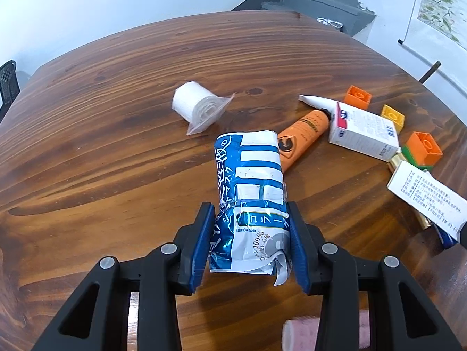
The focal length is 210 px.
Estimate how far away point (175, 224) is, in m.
0.151
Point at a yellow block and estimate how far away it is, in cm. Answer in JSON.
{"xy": [388, 112], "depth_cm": 22.8}
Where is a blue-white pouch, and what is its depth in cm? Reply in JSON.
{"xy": [249, 241], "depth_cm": 9.4}
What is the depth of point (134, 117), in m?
0.231
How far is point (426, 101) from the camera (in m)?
0.317
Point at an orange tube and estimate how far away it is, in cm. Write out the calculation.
Position in the image: (293, 141)
Edges: (289, 127), (308, 146)
Size in the image = √((308 − 289)² + (146 − 127)²) = 27 px
Actual size ≈ 2.6 cm
Depth = focal length × actual size ÷ size in the image = 210 × 2.6 ÷ 27 = 20.2 cm
